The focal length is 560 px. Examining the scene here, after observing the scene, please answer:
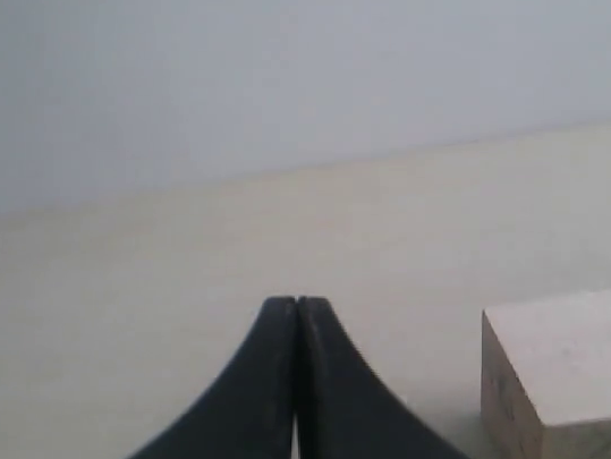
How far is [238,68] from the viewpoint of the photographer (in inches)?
23.25

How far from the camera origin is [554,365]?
268 millimetres

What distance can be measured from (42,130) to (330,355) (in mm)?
612

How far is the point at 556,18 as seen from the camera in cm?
58.5

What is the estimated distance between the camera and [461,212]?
0.524 meters

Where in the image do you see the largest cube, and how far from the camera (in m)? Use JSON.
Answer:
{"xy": [576, 377], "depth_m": 0.260}

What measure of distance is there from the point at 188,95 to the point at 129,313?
0.255m

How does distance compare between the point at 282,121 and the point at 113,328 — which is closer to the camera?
the point at 113,328

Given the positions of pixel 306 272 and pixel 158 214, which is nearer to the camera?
pixel 306 272

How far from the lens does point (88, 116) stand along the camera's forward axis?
607mm

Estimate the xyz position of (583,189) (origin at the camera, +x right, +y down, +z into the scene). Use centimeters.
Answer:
(25.8, -3.8, 52.7)

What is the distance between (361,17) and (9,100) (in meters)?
0.386

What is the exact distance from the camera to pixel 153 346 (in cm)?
43.3

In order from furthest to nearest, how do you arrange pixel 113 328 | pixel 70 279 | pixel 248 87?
pixel 248 87 > pixel 70 279 > pixel 113 328

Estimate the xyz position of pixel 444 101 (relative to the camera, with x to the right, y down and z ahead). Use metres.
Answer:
(0.157, -0.144, 0.624)

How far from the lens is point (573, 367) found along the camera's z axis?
0.265m

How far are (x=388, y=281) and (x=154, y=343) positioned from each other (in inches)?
7.45

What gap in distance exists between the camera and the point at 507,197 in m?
0.535
